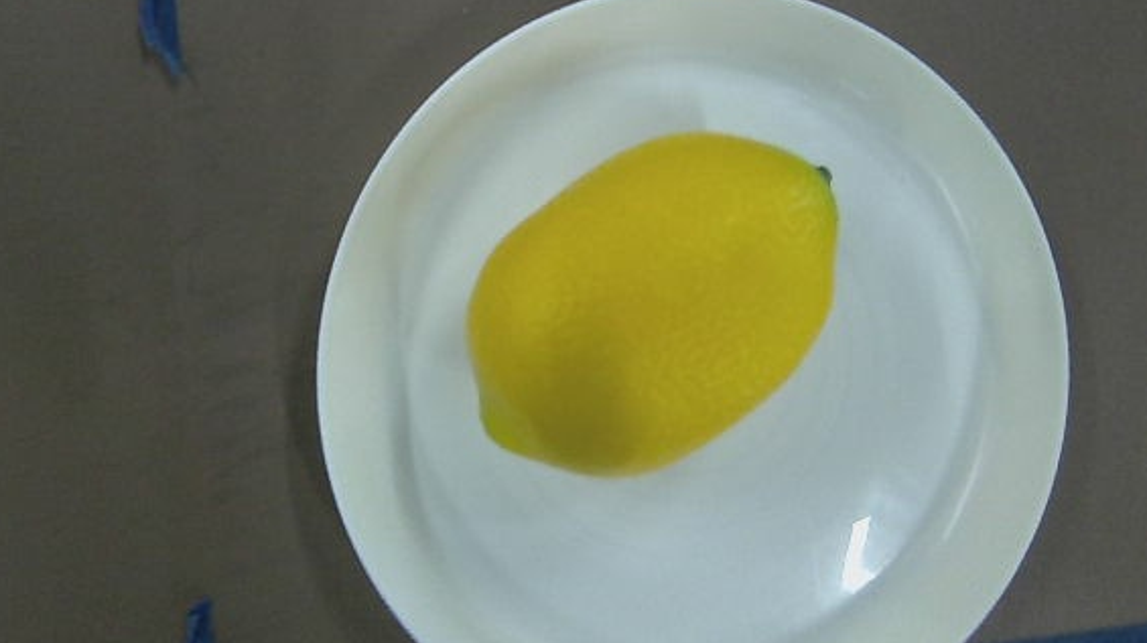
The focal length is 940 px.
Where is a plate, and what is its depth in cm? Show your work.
Location: (837, 540)
Edge pixels: (319, 337), (1064, 337)
Apparent size = 1064 - 319 = 745 px
Actual size ≈ 18.9 cm
Distance = focal length × actual size / apparent size = 940 × 18.9 / 745 = 23.8 cm
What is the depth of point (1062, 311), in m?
0.24
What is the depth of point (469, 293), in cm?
23.7
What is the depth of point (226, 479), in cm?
23.8
